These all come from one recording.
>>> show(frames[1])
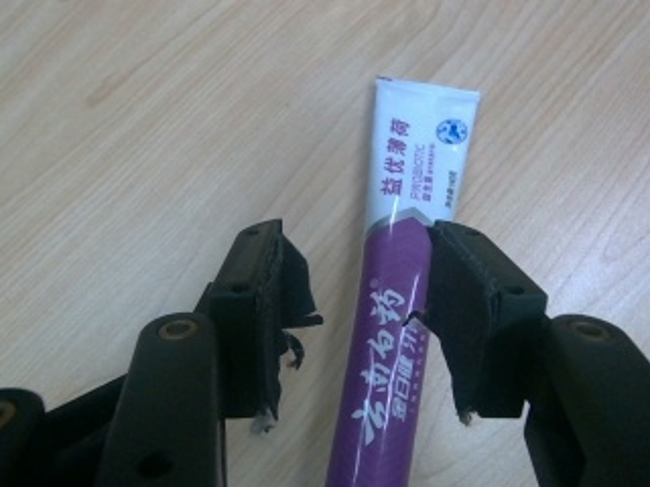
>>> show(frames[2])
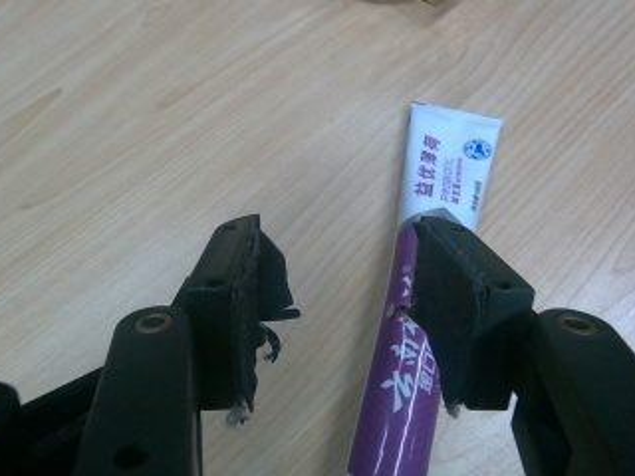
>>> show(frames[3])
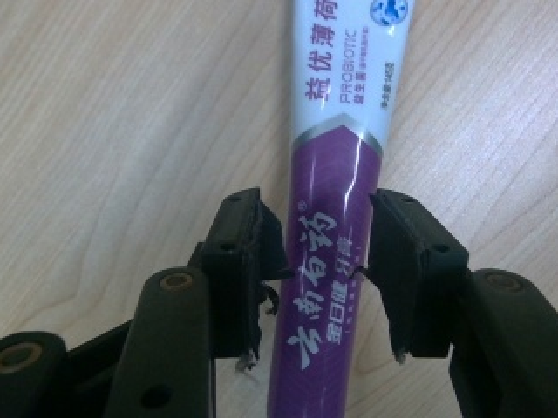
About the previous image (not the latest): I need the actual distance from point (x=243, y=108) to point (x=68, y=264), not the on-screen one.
Estimated: 122 millimetres.
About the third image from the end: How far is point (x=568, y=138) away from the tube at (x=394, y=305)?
Straight line: 111 millimetres.
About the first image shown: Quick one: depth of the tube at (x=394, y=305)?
About 160 millimetres.
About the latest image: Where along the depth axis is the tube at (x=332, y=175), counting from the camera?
Its depth is about 126 millimetres.
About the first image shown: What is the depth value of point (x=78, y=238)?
Close to 199 millimetres.
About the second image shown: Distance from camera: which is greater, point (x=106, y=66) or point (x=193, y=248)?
Point (x=106, y=66) is more distant.
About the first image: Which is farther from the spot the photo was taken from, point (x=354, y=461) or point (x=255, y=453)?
Point (x=255, y=453).
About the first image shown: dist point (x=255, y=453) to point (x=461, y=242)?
About 133 millimetres.
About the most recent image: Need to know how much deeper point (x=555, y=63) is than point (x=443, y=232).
That's about 56 millimetres.
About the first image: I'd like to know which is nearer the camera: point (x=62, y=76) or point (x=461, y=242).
Going with point (x=461, y=242).
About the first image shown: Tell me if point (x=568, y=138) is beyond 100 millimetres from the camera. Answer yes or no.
Yes.
